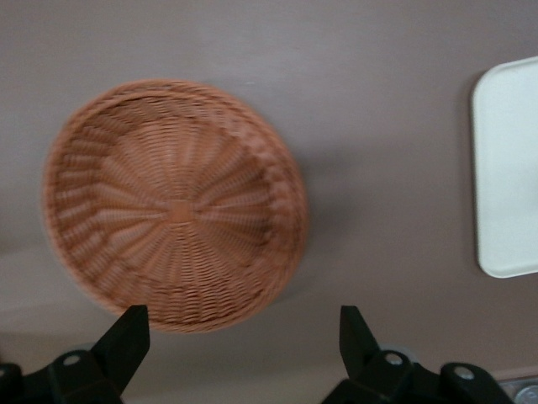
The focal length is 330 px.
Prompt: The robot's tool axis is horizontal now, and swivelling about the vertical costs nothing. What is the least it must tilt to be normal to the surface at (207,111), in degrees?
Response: 26 deg

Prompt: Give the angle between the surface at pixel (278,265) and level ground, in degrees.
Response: 52 deg

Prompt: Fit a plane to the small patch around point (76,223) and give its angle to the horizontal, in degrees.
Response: 55 deg

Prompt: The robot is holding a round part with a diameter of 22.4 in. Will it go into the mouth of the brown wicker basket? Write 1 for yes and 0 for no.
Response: 0

